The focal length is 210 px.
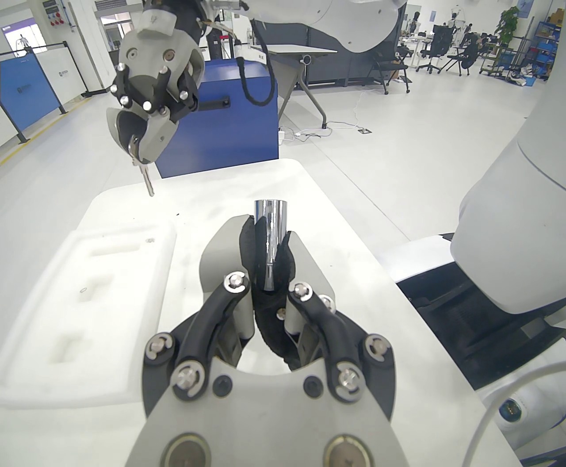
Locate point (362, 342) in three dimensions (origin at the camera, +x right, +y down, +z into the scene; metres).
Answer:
(0.032, 0.037, 0.073)

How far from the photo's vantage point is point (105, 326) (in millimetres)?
278

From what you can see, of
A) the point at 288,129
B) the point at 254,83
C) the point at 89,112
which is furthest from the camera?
the point at 89,112

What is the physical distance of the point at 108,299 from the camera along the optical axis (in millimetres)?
308

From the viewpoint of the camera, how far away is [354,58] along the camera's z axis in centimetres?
361.9

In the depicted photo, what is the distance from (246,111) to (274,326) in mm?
638

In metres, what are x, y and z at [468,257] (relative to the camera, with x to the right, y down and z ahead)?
(0.313, 0.031, 0.320)

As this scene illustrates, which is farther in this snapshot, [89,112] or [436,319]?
[89,112]

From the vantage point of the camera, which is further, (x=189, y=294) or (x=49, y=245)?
(x=49, y=245)

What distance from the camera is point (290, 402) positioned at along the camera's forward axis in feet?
0.183

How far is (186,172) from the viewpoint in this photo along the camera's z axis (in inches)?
27.14

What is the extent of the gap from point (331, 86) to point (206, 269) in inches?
198.19

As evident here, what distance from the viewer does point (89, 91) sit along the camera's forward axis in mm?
4662

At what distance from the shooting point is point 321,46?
3405 millimetres

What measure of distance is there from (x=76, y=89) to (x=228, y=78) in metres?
6.200

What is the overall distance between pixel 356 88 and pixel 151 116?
190.18 inches

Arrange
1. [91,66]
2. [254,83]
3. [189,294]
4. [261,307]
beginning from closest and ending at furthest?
[261,307] → [189,294] → [254,83] → [91,66]

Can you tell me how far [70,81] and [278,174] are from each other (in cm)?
625.0

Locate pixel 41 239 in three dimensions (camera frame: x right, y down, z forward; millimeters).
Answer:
(-1590, 12, 1358)

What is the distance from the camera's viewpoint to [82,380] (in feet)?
0.748

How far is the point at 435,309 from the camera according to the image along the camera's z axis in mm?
623

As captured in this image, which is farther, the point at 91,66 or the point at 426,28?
the point at 426,28

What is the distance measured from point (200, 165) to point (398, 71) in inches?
208.51
